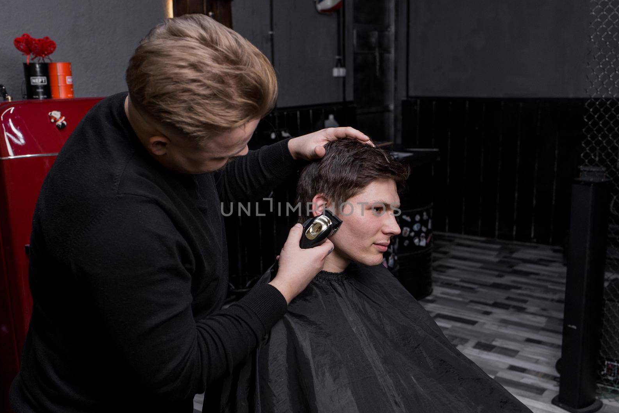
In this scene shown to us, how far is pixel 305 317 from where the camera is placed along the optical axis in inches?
59.0

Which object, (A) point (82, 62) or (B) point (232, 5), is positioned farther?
(B) point (232, 5)

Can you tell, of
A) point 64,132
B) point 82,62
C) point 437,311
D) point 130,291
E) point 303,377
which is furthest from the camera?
point 437,311

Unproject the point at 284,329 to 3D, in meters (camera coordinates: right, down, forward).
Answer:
(-0.06, 0.32, 1.45)

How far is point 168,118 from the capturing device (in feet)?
2.82

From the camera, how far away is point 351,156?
4.92 feet

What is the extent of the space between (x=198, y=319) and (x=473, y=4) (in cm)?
464

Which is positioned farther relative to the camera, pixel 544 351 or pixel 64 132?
pixel 544 351

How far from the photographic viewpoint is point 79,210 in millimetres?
894

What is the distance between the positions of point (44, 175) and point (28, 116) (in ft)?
0.72

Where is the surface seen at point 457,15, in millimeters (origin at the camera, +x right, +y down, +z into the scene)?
(1339, -1723, 5100)

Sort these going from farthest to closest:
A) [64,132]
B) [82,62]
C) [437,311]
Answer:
[437,311] → [82,62] → [64,132]

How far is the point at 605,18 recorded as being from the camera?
435 centimetres

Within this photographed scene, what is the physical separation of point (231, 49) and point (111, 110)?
27 centimetres

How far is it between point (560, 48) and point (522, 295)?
2161mm

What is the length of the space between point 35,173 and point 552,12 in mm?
4182

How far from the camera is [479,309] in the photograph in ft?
11.7

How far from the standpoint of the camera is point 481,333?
3228mm

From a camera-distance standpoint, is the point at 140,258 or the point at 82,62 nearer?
the point at 140,258

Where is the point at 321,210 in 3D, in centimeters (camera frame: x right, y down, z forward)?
(3, 1, 155)

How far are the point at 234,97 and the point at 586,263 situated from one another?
77.3 inches

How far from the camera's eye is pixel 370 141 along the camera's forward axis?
5.14ft

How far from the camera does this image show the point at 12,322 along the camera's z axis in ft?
7.02
